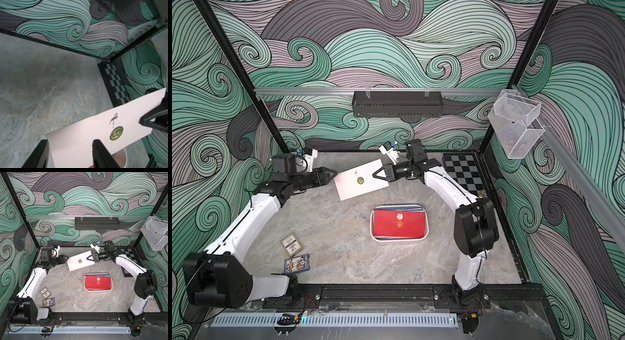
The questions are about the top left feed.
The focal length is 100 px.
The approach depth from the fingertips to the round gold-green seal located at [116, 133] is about 6.2 centimetres.
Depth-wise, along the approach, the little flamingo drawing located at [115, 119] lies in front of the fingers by 6.0 centimetres.
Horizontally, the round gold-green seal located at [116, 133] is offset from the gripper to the right.
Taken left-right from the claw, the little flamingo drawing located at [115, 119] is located 7.5 centimetres to the right.
